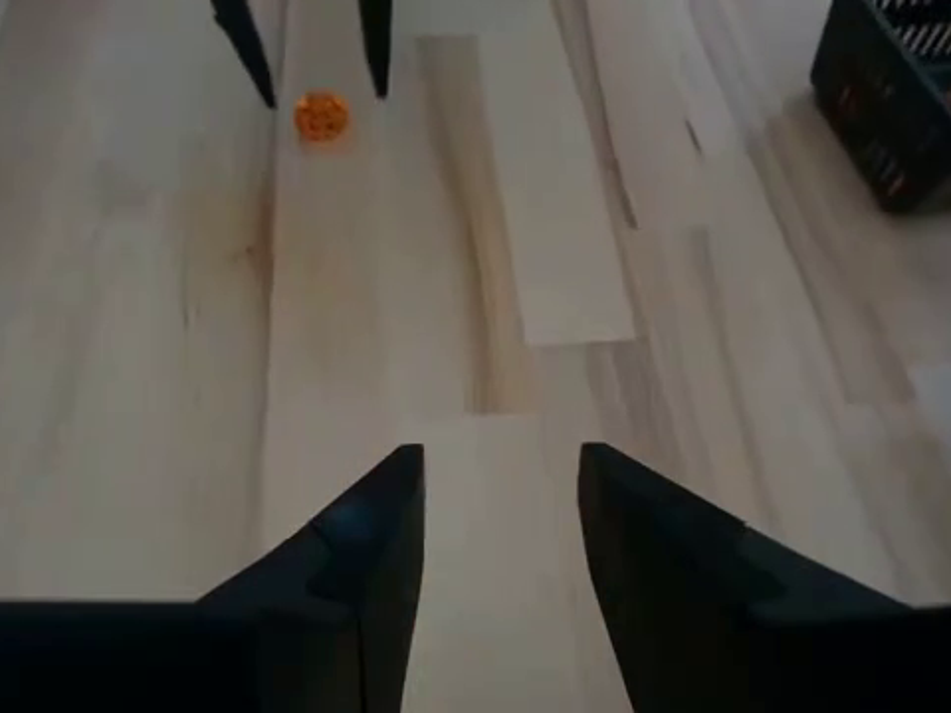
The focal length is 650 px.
Is the separation between the tiny orange trinket at pixel (319, 107) and the tool tip below 35cm? Yes.
